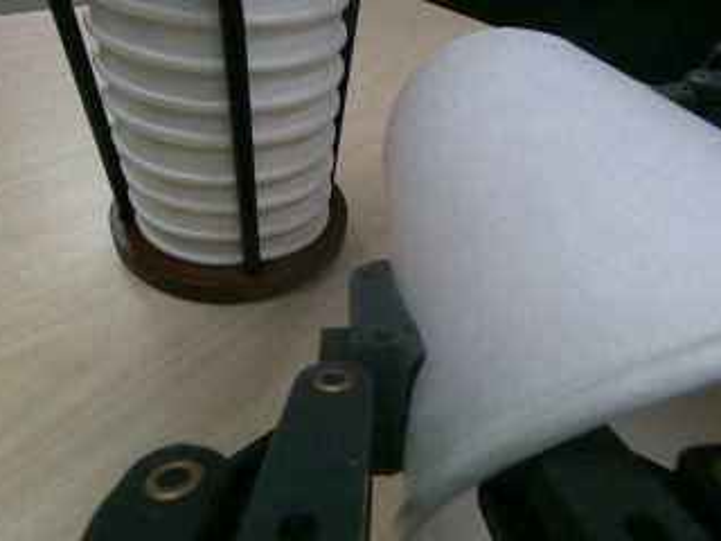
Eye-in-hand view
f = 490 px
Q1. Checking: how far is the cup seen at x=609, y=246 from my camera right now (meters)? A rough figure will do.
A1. About 0.06 meters from the camera.

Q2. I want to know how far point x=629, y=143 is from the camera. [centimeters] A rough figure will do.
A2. The depth is 8 centimeters.

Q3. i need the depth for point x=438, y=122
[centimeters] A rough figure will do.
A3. Close to 11 centimeters.

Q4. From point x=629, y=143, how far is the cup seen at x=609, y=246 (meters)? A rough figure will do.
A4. 0.02 meters

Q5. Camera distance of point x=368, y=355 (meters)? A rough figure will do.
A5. Approximately 0.08 meters.

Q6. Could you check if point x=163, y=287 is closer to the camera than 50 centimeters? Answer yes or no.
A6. yes

